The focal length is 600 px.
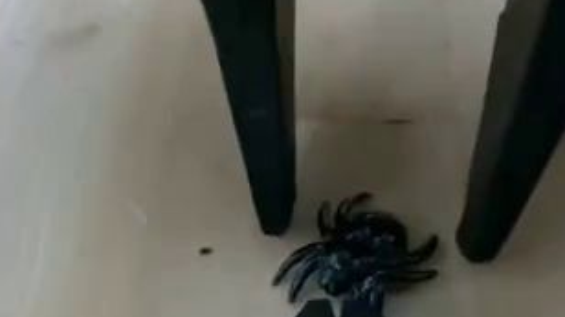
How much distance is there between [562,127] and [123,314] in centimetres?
8.8

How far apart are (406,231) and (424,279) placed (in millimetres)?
12

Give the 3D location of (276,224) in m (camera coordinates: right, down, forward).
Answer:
(-0.001, 0.014, 0.120)

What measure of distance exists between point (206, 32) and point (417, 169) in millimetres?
71

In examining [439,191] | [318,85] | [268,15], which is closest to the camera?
[268,15]

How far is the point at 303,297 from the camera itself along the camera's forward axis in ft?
0.37

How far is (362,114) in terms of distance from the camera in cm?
14.4

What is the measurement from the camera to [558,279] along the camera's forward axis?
4.46 inches

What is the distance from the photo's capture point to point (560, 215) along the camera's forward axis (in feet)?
0.40

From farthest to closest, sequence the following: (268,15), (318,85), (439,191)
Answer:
(318,85), (439,191), (268,15)

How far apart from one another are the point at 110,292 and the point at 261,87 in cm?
5.0

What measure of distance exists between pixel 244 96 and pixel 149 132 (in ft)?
0.13

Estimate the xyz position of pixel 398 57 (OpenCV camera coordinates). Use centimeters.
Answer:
(3.0, -2.5, 15.6)

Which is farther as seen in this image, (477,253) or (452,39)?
(452,39)

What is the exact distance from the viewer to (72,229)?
0.413ft

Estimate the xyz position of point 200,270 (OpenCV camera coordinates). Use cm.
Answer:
(-1.6, 2.3, 11.8)

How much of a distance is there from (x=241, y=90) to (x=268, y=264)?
0.04 m

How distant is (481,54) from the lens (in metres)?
0.16

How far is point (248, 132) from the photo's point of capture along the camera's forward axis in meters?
0.11

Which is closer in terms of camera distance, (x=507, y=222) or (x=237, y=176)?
(x=507, y=222)

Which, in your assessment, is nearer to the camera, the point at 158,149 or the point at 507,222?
the point at 507,222

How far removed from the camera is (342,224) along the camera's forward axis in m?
0.12

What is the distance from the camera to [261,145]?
11.5 centimetres
